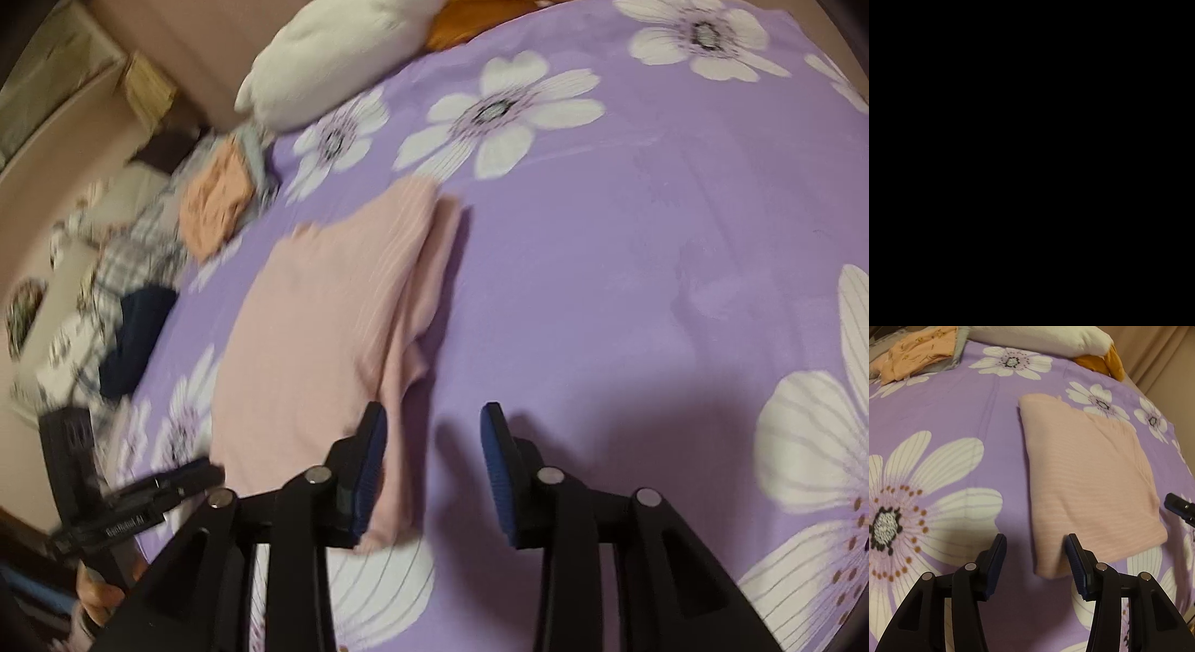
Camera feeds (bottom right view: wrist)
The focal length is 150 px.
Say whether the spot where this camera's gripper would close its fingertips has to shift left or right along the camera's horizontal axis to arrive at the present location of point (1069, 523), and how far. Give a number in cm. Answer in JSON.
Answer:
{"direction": "right", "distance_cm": 2.6}

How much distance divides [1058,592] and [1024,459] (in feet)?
0.48

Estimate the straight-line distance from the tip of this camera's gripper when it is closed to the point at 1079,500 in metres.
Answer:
0.05

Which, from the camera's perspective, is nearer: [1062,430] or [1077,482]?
[1077,482]

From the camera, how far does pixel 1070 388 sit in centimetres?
36.8

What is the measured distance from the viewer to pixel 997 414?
0.711 ft

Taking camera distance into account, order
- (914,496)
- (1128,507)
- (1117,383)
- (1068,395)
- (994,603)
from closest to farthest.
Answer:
(994,603), (914,496), (1128,507), (1068,395), (1117,383)

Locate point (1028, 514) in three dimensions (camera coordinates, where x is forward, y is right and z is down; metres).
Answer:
(0.146, -0.004, 0.024)

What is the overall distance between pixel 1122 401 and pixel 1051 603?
0.63 metres

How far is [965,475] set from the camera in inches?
5.92

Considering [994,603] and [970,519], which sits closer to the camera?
[994,603]

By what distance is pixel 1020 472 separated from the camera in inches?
6.68

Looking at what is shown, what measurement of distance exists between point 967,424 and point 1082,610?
26.1cm

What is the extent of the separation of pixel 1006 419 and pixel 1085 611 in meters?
0.26

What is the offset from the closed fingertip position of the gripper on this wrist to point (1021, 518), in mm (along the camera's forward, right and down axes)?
(14, -15, -16)

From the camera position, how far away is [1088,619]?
0.334ft

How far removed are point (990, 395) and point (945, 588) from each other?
0.30m

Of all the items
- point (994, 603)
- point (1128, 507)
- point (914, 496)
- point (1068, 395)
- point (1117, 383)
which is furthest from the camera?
point (1117, 383)

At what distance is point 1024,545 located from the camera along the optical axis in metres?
0.13

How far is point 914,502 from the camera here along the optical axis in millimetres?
120

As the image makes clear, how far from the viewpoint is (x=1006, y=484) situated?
157 millimetres

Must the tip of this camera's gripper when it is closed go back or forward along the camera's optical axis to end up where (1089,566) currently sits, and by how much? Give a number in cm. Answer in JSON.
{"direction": "back", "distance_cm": 5.2}

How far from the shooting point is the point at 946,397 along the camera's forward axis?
0.22 meters

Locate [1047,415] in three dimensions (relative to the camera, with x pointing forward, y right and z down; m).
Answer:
(0.184, 0.019, -0.094)

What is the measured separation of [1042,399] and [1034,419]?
0.06 m

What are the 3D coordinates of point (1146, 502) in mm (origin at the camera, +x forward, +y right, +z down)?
(172, 159, 16)
